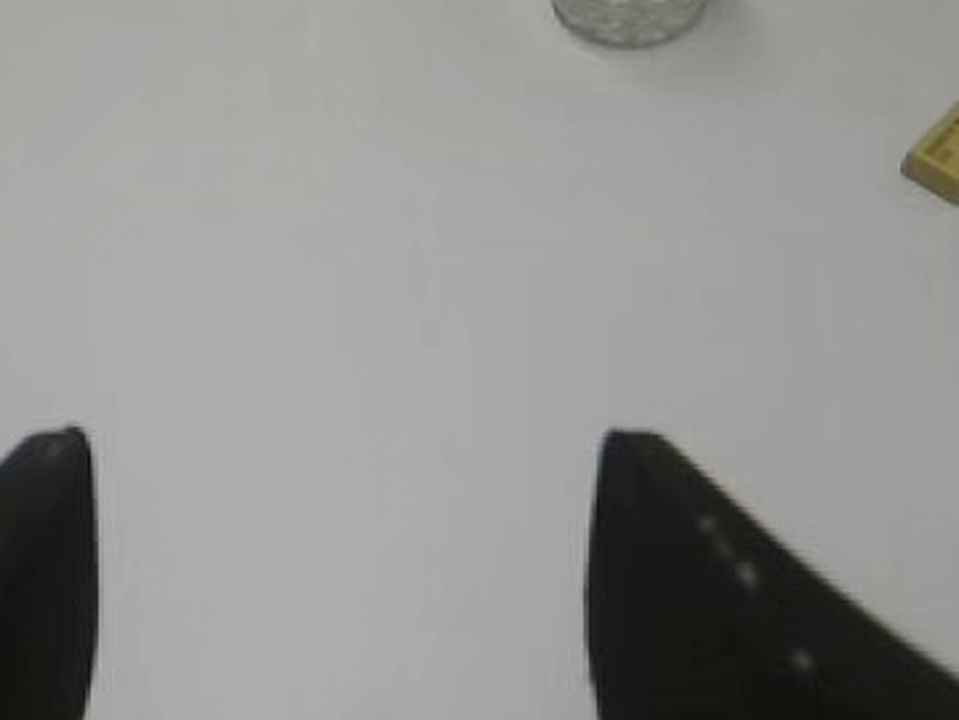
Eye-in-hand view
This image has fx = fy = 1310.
Give the distance from the end effector fingertips to the yellow eraser at (952, 161).
~371 mm
